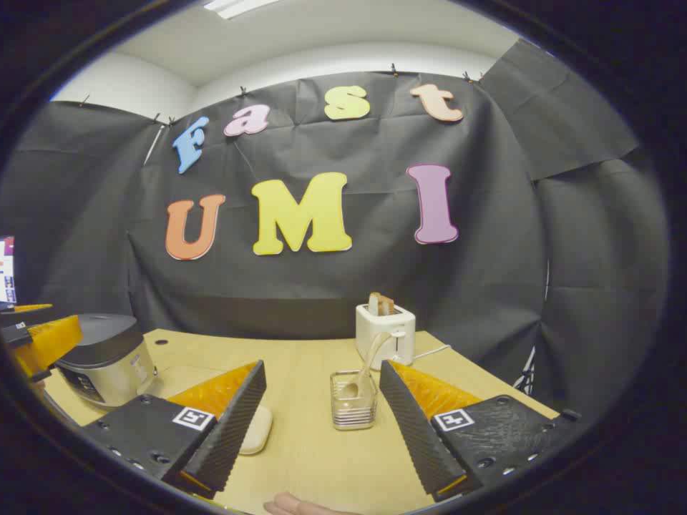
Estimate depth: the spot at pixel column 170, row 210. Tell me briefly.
852 mm or so.

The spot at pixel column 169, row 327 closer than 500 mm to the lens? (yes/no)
no

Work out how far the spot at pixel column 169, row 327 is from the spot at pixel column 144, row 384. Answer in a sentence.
I'd say 658 mm.

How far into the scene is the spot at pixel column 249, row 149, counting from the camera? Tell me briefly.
847 mm or so.

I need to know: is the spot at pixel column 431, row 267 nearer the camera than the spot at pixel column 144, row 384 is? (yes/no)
no

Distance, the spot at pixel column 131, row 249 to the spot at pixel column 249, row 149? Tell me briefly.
~798 mm

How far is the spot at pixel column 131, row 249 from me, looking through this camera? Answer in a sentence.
Its depth is about 808 mm.

